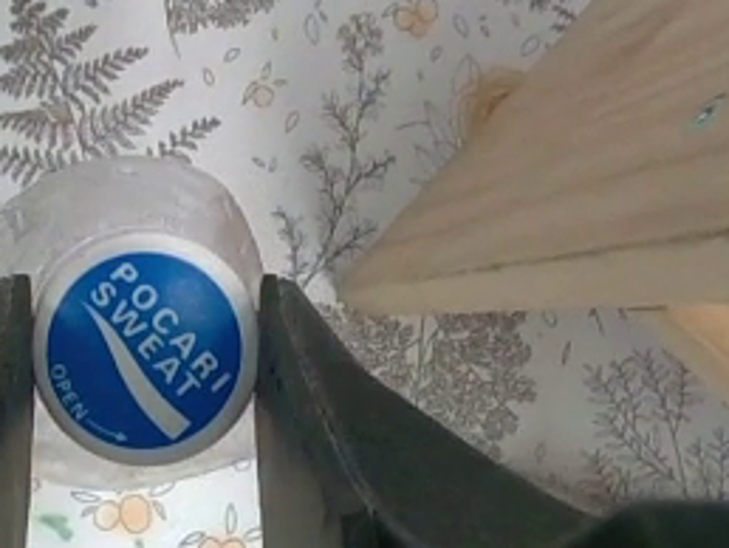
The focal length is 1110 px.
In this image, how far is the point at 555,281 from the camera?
23.4cm

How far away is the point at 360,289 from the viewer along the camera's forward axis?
380 millimetres

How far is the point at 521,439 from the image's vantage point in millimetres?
425

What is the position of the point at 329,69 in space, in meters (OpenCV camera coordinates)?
(-0.013, -0.077, 0.415)

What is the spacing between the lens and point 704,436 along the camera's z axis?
1.451ft

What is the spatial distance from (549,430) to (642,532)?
1.302 feet

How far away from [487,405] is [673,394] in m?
0.071

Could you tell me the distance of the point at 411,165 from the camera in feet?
1.380

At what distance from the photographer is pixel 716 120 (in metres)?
0.210

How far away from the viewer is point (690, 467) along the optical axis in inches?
17.33

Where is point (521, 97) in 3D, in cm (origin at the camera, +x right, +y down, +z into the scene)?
(5.3, -6.2, 39.7)

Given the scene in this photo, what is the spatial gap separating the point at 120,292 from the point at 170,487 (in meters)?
0.263

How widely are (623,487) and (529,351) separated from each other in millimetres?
59

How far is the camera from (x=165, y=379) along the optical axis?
0.442 feet

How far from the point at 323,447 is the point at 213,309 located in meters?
0.049

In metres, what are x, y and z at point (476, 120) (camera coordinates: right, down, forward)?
(0.041, -0.058, 0.427)

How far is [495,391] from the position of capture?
0.424m
